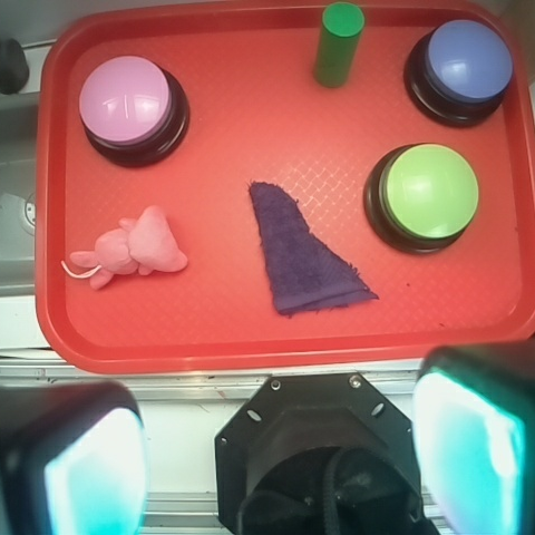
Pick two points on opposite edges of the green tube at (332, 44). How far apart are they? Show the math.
Real span ≈ 2.7 cm
Edge pixels: (318, 43), (356, 47)
Apparent span = sqrt((356 - 318)^2 + (47 - 43)^2) = 38 px
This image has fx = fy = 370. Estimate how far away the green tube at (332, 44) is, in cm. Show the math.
Depth = focal length * real span / apparent span = 370 * 2.7 / 38 = 26.3 cm
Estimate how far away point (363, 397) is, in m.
0.27
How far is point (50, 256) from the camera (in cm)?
27.9
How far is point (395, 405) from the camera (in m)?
0.28
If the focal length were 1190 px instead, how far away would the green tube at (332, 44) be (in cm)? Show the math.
Depth = focal length * real span / apparent span = 1190 * 2.7 / 38 = 84.6 cm
